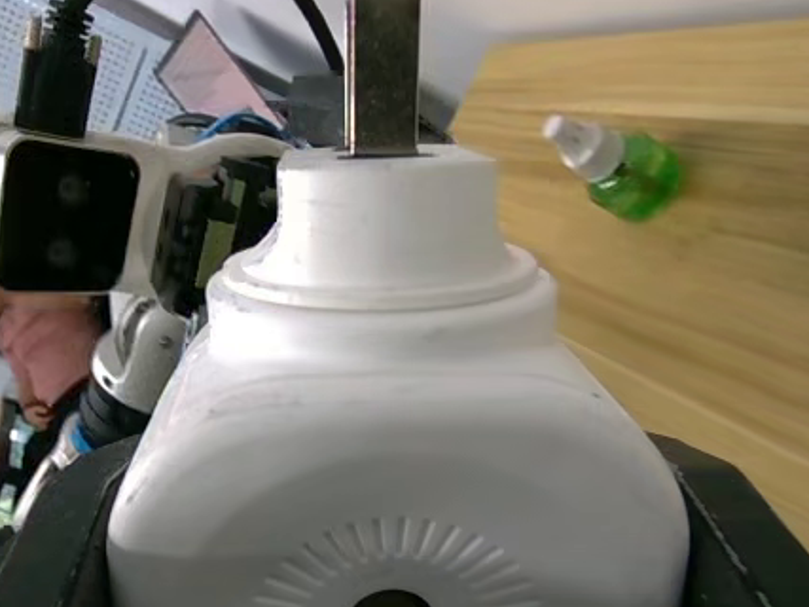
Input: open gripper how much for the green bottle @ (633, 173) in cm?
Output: 3.8cm
